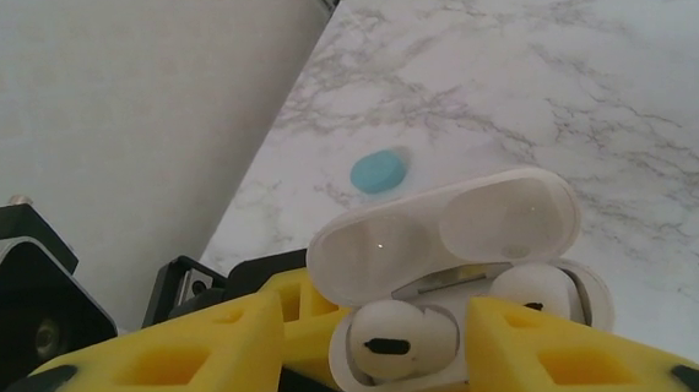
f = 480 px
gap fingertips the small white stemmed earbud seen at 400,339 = 0.9cm
